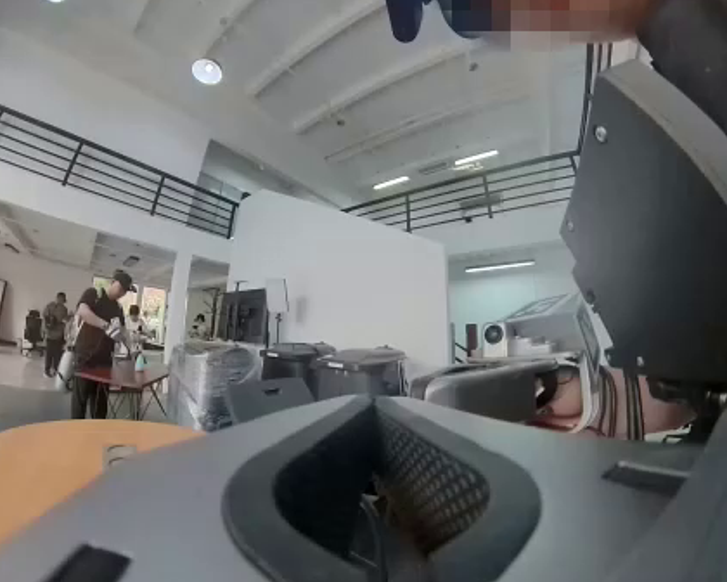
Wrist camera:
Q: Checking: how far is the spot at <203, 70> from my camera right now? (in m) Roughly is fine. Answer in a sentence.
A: Relative to the camera, the spot at <203, 70> sits at a depth of 3.3 m.
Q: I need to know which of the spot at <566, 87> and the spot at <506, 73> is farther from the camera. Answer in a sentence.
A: Between the spot at <566, 87> and the spot at <506, 73>, the greater distance from the camera belongs to the spot at <506, 73>.
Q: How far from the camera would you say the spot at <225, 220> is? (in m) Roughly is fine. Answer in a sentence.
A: Looking through the camera, the spot at <225, 220> is about 5.4 m away.
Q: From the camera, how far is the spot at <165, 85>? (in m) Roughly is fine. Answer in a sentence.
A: Measured from the camera, the spot at <165, 85> is 3.8 m away.
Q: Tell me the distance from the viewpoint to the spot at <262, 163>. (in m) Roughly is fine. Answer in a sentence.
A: The spot at <262, 163> lies at roughly 6.0 m from the camera.
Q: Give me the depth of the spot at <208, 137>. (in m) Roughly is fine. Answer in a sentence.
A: In camera coordinates, the spot at <208, 137> has a depth of 4.9 m.
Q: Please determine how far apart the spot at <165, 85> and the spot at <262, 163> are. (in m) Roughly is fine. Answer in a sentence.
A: The vector from the spot at <165, 85> to the spot at <262, 163> has a length of 2.9 m.
